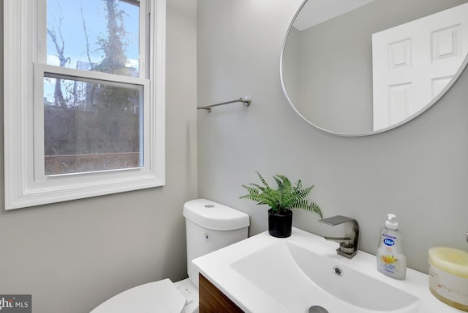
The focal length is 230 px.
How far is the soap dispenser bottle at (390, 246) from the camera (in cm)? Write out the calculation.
Edge pixels: (391, 213), (391, 277)
True size: about 18.6 cm
Size in the image = 277 - 213 = 64 px
Depth = focal length * true size / size in the image = 230 * 18.6 / 64 = 66.8 cm
